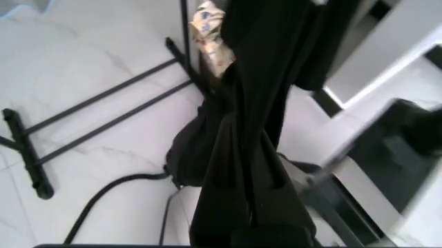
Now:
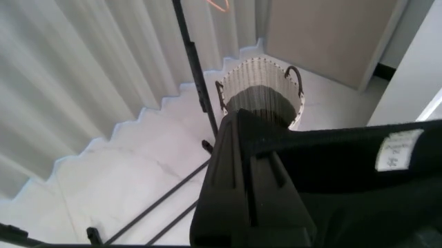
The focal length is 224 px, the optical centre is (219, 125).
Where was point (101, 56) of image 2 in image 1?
out of view
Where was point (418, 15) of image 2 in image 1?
out of view
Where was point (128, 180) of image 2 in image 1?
[65, 64]
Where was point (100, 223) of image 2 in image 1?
[23, 107]
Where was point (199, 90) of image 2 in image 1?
out of view
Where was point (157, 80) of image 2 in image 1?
out of view
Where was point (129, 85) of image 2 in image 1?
out of view
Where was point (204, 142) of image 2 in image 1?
[168, 40]
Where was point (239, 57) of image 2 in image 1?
out of view
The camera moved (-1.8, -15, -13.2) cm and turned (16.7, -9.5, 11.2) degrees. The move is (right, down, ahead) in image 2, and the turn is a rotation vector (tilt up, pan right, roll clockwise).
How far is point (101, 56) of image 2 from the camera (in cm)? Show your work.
Same point in image 1: out of view, so can't triangulate
Depth by eye ≈ 121.5 cm
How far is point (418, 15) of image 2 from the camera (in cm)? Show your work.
Same point in image 1: out of view, so can't triangulate
Depth by eye ≈ 113.4 cm
